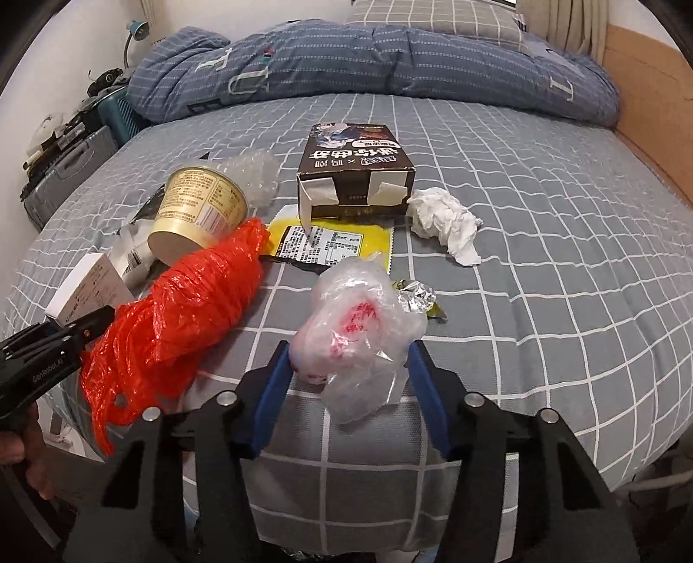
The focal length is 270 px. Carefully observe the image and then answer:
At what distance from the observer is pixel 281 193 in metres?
0.271

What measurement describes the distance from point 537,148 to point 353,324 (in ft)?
1.695

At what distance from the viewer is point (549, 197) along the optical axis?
0.834ft

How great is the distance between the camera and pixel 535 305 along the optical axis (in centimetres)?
16.8

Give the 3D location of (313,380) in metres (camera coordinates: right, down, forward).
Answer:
(-0.014, 0.042, 0.108)

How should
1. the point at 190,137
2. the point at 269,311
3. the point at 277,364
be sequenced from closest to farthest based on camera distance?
1. the point at 277,364
2. the point at 269,311
3. the point at 190,137

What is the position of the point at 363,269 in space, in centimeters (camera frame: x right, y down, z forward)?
(0.8, -0.5, 12.5)

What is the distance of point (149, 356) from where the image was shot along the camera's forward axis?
10.5cm

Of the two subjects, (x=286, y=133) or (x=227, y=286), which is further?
(x=286, y=133)

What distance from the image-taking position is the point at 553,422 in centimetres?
5.5

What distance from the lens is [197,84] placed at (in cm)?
60.5

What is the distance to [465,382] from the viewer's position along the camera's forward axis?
0.430 ft

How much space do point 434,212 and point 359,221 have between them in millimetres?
64

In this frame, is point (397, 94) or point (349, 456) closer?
point (349, 456)

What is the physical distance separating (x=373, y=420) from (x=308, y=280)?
0.109 metres

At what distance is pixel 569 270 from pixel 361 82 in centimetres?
68.2

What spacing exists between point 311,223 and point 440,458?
191mm

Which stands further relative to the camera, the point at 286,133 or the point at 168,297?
the point at 286,133

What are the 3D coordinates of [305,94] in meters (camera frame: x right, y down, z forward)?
(-0.121, -0.537, 0.628)

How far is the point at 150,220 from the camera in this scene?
8.14 inches

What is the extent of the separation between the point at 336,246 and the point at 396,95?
2.156ft

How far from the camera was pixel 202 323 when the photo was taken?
0.132 m

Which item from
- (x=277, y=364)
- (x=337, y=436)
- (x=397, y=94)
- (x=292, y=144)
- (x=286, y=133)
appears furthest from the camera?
(x=397, y=94)
